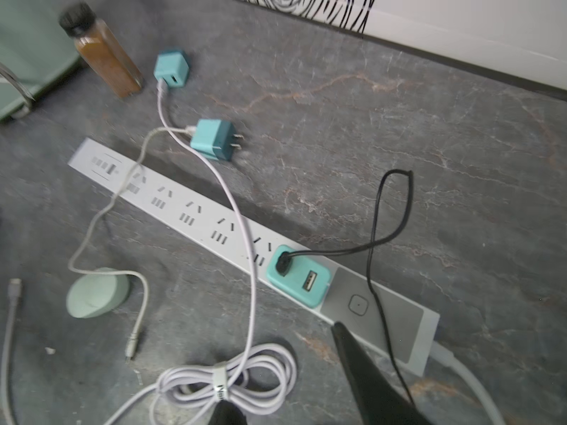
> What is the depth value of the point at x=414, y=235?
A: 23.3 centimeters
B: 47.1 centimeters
A
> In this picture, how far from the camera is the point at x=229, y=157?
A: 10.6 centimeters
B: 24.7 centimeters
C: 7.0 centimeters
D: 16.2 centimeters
B
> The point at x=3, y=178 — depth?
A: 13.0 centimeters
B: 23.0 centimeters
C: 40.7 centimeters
B
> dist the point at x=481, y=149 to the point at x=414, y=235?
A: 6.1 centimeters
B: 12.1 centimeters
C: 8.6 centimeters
B
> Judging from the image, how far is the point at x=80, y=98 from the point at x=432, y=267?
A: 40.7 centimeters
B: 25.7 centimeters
A
